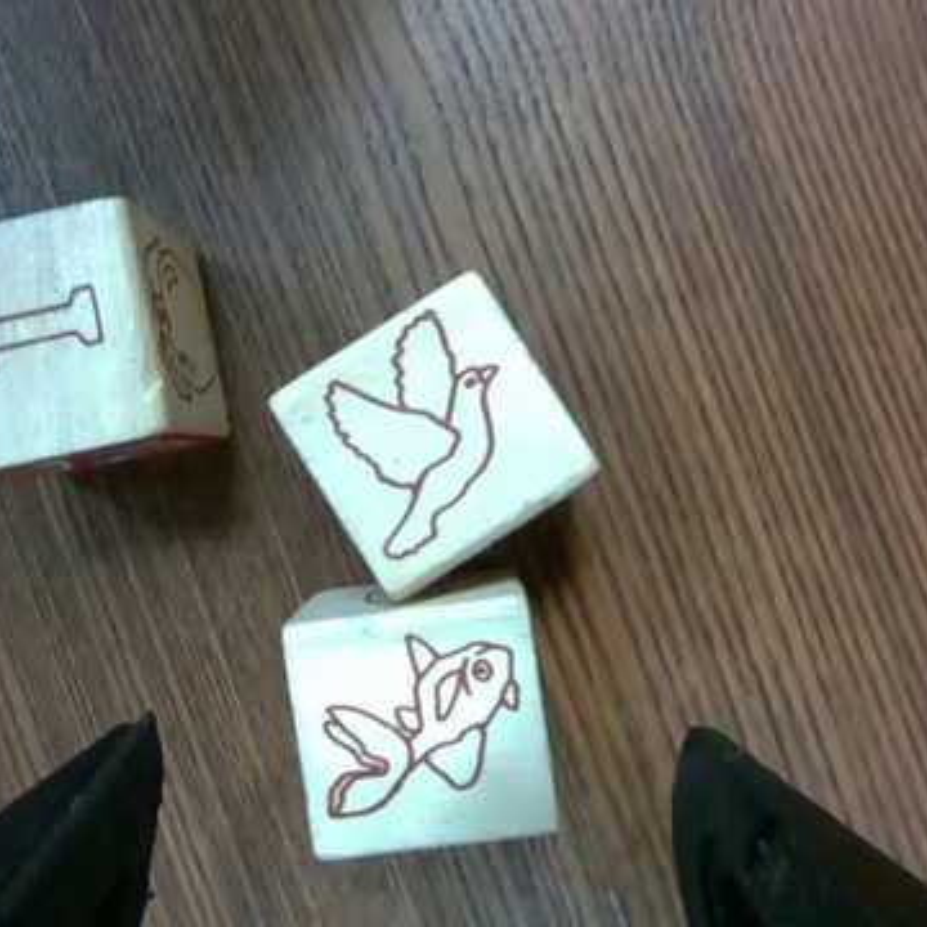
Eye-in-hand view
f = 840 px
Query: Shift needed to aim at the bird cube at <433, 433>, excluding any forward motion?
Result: 0.2 centimetres to the right, then 3.3 centimetres up.
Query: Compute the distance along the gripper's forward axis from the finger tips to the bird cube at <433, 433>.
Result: 1.9 centimetres.
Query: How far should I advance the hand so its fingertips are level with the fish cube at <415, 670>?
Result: 0.7 centimetres.
